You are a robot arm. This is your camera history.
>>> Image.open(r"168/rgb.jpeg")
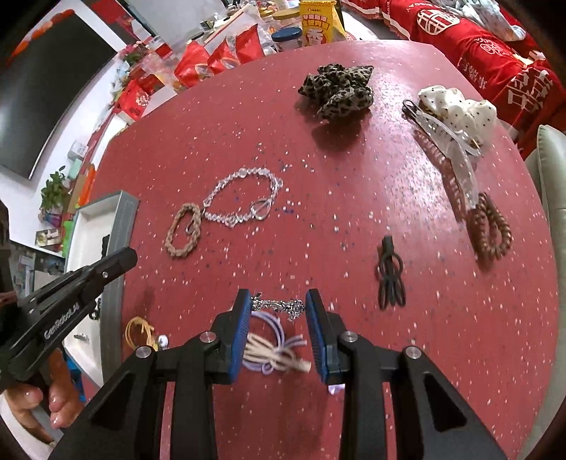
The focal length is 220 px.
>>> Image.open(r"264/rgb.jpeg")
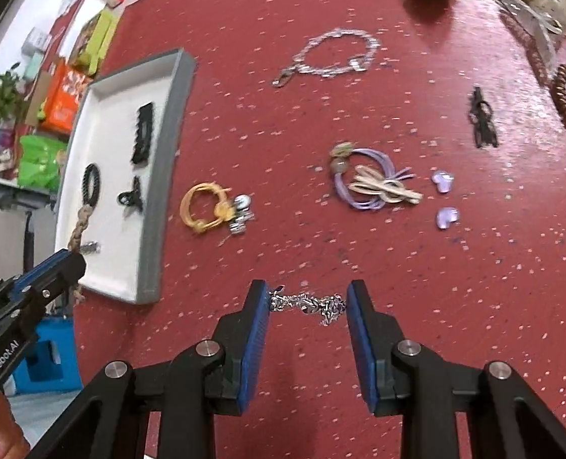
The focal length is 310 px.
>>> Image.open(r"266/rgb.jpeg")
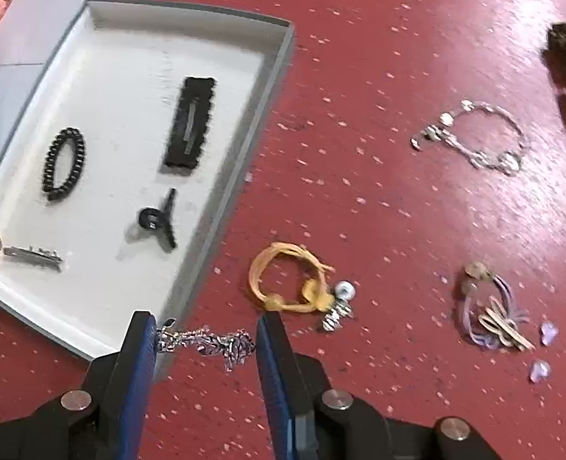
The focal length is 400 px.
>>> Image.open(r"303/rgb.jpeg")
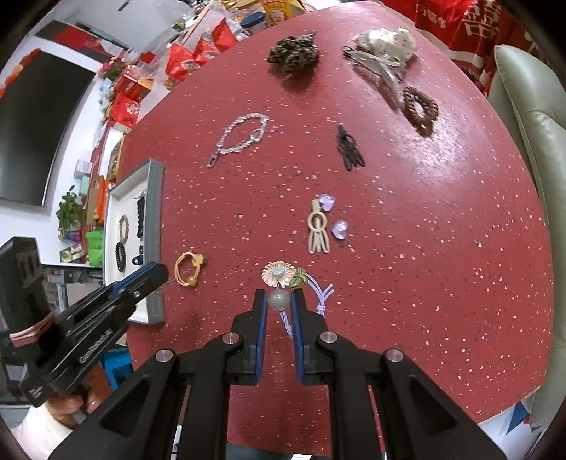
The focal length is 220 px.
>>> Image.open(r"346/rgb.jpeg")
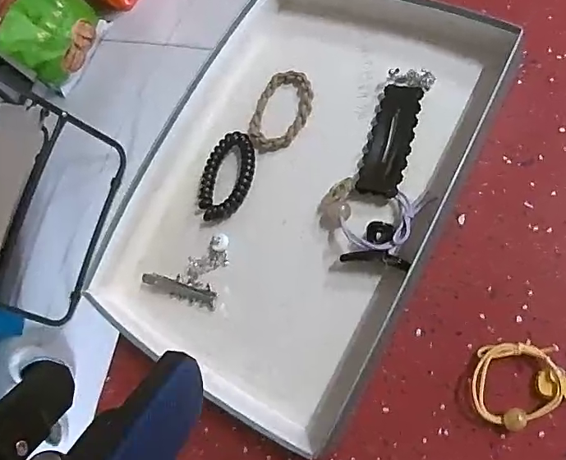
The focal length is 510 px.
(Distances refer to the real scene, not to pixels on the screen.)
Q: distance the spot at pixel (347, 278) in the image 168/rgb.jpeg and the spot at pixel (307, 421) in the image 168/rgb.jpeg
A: 12.8 cm.
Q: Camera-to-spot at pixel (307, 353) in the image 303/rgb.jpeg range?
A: 6.8 cm.
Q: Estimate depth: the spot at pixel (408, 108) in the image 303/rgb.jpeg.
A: 18.2 cm.
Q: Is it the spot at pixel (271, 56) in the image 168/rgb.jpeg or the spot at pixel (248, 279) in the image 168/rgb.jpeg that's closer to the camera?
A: The spot at pixel (248, 279) in the image 168/rgb.jpeg.
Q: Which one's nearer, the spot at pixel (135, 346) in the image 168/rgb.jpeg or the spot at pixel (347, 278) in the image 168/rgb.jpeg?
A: The spot at pixel (347, 278) in the image 168/rgb.jpeg.
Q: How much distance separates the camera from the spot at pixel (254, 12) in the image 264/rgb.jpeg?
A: 31.4 cm.
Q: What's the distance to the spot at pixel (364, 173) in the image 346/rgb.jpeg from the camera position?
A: 31.4 cm.
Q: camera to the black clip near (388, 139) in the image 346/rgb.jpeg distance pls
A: 31.6 cm.
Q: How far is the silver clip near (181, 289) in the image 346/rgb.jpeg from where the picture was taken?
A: 34.9 cm.
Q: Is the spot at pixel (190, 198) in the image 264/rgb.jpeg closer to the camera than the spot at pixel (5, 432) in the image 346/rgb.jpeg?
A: No.
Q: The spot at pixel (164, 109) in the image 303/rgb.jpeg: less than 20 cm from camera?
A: No.
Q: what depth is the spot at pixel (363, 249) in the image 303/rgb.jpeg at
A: 20.2 cm.
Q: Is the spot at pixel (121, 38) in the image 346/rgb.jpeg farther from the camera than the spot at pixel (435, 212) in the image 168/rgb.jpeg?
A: Yes.
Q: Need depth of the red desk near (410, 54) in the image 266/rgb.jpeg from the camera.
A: 31.1 cm.
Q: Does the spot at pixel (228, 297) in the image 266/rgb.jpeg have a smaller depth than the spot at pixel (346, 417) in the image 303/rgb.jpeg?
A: No.
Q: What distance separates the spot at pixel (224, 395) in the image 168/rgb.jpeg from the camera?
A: 16.2 cm.
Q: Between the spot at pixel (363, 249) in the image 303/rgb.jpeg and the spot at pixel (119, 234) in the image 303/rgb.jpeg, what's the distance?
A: 50.2 cm.
